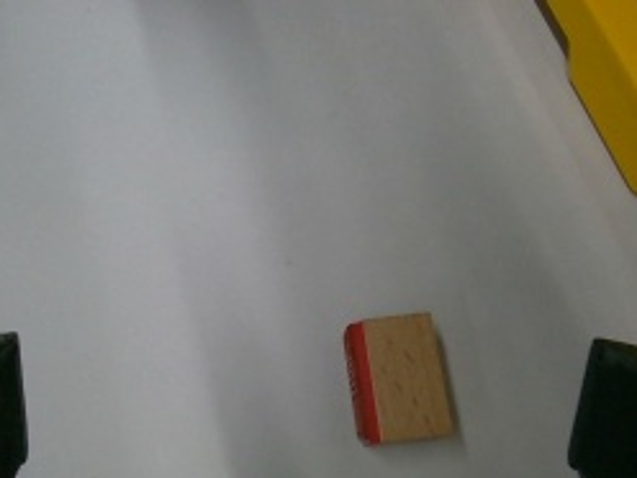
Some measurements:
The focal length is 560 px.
Input: How long is the small wooden block seen at (391, 343) in actual size? Use cm.
Output: about 4 cm
Input: Wider than 4.6 cm? I mean the small wooden block seen at (391, 343). Return a boolean.
Output: false
Input: How far into the scene is the small wooden block seen at (391, 343), counting from the camera? Use cm.
Output: about 16 cm
